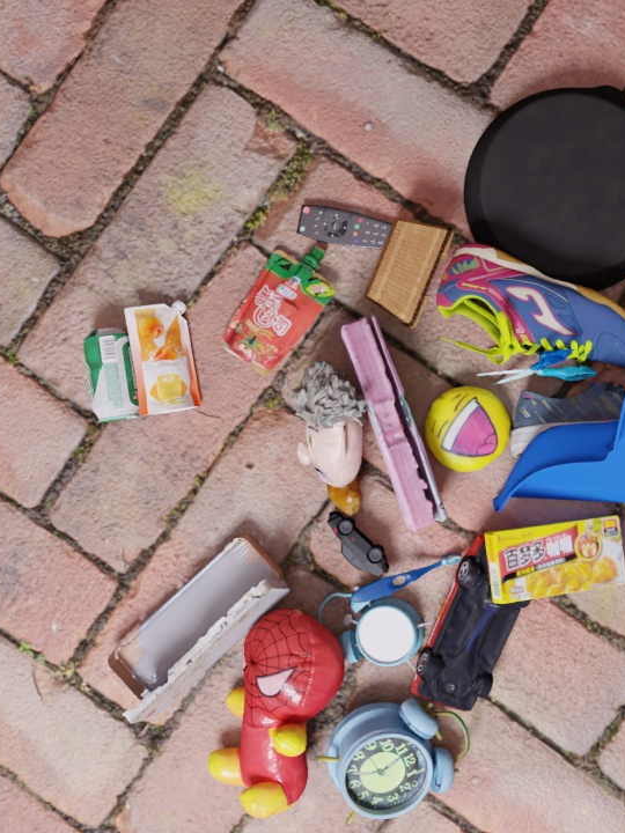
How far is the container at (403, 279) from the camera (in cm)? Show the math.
Edge pixels: (445, 228), (405, 325)
Actual span across the view: about 11.3 cm
Span in the image = sqrt((445 - 405)^2 + (325 - 228)^2) = 105 px
Focal length: about 1060 px
Depth = focal length * actual span / span in the image = 1060 * 11.3 / 105 = 114.1 cm
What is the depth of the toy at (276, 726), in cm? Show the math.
Edge pixels: (311, 616), (244, 809)
Actual span across the view: about 22.1 cm
Span in the image = sqrt((311 - 244)^2 + (809 - 616)^2) = 204 px
Depth = focal length * actual span / span in the image = 1060 * 22.1 / 204 = 114.8 cm
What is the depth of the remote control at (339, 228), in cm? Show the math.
Edge pixels: (299, 217), (388, 237)
Actual span across the view: about 10.1 cm
Span in the image = sqrt((388 - 299)^2 + (237 - 217)^2) = 91 px
Depth = focal length * actual span / span in the image = 1060 * 10.1 / 91 = 117.6 cm
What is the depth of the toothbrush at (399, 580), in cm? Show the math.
Edge pixels: (351, 601), (460, 554)
Actual span across the view: about 12.9 cm
Span in the image = sqrt((460 - 351)^2 + (601 - 554)^2) = 119 px
Depth = focal length * actual span / span in the image = 1060 * 12.9 / 119 = 114.9 cm
